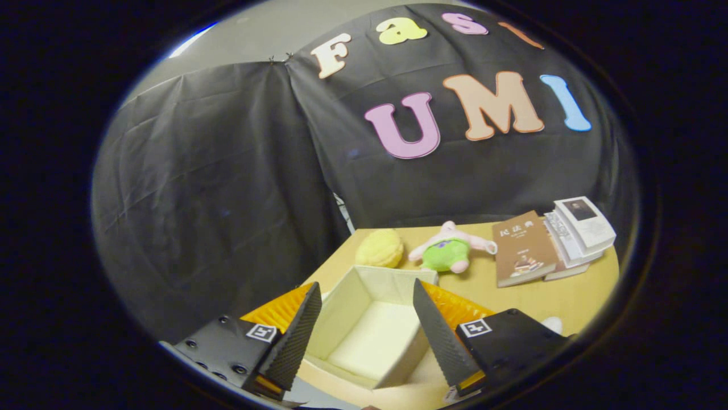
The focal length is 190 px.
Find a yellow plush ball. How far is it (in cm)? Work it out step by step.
Position in the image: (380, 248)
Edges: (359, 246), (404, 249)
Apparent size = √((404 − 359)² + (249 − 246)²) = 45 px
Physical size ≈ 15.1 cm
Distance = focal length × physical size ÷ apparent size = 190 × 15.1 ÷ 45 = 63.8 cm
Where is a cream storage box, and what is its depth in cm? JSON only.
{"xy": [347, 301], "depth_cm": 37.1}
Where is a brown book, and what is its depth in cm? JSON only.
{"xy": [522, 248], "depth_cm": 37.2}
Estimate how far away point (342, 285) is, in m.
0.365
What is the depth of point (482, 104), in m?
0.496
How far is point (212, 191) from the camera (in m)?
0.546
